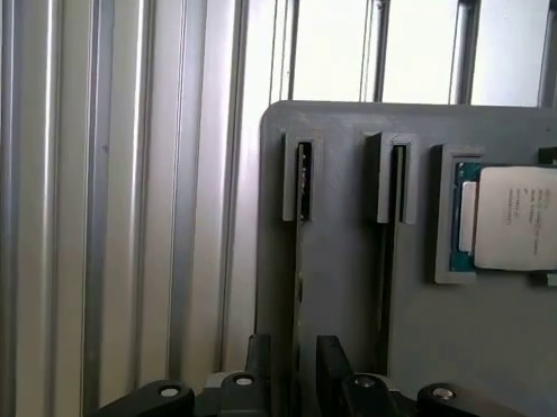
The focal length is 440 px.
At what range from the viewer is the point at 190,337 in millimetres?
204

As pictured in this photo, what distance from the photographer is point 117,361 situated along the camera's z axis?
203 mm

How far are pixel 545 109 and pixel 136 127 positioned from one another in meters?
0.180

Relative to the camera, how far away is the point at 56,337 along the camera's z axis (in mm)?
202

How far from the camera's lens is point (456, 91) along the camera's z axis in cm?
20.4

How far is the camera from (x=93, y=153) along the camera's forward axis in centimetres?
20.0

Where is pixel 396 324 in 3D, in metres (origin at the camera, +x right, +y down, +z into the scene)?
(0.052, 0.052, 0.197)

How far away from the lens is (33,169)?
0.650 ft

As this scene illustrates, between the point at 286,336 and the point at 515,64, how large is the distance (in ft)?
0.523

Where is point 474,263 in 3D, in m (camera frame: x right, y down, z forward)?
(0.080, 0.023, 0.184)

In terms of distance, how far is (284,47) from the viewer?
200 mm

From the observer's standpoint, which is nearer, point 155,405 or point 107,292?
point 155,405

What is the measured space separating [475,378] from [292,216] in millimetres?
114

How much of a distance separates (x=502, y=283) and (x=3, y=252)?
228 mm

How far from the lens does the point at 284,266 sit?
197 millimetres

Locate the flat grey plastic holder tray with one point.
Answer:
(506, 341)

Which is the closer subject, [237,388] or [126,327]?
[237,388]

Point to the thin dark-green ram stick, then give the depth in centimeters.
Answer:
(298, 284), 18.9 centimeters
